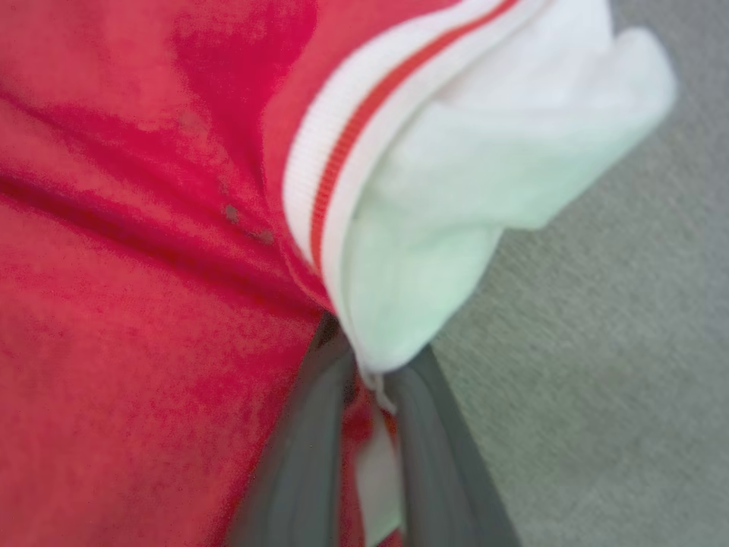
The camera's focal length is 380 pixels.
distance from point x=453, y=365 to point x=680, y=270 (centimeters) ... 8.3
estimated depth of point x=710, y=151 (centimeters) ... 11.7
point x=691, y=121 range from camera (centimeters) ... 11.4
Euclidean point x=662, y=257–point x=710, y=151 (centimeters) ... 3.9
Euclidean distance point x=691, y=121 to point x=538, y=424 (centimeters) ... 10.9
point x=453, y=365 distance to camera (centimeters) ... 10.8
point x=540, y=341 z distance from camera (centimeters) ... 11.2
